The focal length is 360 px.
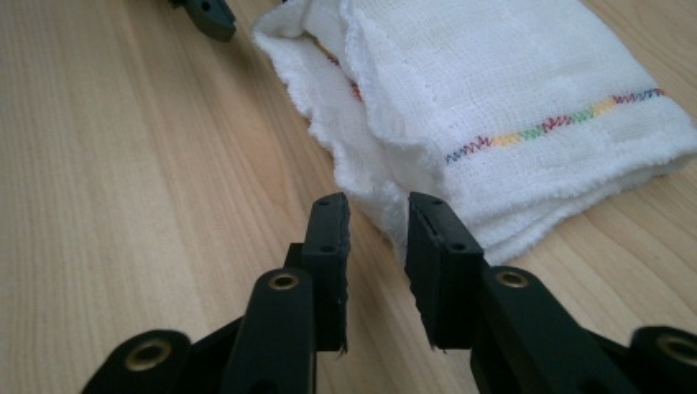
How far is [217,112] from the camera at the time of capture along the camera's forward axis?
0.518ft

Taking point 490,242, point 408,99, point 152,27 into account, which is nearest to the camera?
point 490,242

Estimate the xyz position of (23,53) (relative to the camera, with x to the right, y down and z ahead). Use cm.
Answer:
(-15.4, -6.8, 16.9)

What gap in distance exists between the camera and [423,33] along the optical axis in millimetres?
148

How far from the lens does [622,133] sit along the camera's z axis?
0.460 ft

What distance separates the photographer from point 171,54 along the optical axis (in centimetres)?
17.3

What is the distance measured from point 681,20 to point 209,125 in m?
0.27

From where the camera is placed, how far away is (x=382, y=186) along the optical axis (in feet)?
0.36

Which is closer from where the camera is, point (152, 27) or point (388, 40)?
point (388, 40)

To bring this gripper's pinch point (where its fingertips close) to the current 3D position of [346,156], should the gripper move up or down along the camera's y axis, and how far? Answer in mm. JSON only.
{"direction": "up", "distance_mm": 20}

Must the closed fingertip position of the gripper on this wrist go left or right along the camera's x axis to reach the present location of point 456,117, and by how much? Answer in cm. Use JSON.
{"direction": "right", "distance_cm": 2.9}

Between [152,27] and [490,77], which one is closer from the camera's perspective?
[490,77]

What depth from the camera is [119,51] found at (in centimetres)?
17.3

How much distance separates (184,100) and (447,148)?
4.62 inches

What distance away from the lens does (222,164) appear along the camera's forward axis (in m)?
0.15

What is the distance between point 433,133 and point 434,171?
0.082 ft

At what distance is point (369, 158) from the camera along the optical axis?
0.401ft

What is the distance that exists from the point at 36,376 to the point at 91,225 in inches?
1.95

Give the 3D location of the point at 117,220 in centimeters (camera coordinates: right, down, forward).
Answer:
(-8.6, 0.9, 13.2)

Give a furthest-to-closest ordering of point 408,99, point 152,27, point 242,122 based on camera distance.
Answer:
point 152,27
point 242,122
point 408,99

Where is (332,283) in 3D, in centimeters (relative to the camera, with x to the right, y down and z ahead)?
(-0.3, 1.8, 7.2)

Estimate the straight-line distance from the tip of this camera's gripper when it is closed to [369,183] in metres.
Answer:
0.01

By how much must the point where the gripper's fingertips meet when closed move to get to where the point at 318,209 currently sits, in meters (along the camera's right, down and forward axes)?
(-0.016, -0.003, -0.023)

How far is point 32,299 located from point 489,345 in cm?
14.1

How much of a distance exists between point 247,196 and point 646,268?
15.4 centimetres

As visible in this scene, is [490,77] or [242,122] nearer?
[490,77]

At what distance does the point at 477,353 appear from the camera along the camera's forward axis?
7.2cm
